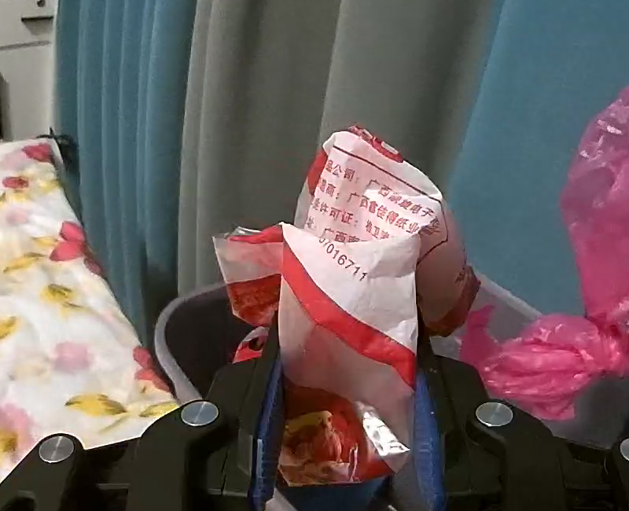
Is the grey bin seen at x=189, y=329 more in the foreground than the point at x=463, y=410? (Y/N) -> N
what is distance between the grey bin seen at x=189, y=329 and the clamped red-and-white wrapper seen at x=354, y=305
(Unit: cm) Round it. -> 20 centimetres
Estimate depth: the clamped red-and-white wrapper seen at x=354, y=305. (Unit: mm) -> 98 millimetres
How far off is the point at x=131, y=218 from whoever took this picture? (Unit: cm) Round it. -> 73 centimetres
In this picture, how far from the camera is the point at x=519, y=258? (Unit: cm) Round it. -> 32 centimetres
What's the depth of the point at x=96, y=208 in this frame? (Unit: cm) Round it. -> 95 centimetres
